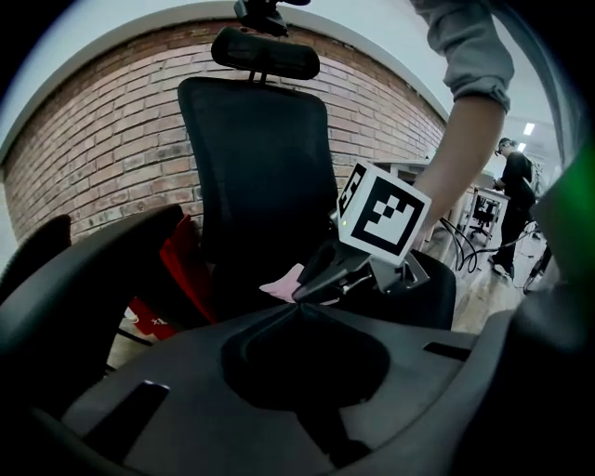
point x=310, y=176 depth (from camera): 44.7 centimeters
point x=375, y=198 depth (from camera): 10.4 centimeters
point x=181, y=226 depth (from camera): 41.1 centimeters
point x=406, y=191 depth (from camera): 9.6 centimeters
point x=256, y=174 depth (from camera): 36.1 centimeters
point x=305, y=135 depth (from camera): 43.6 centimeters
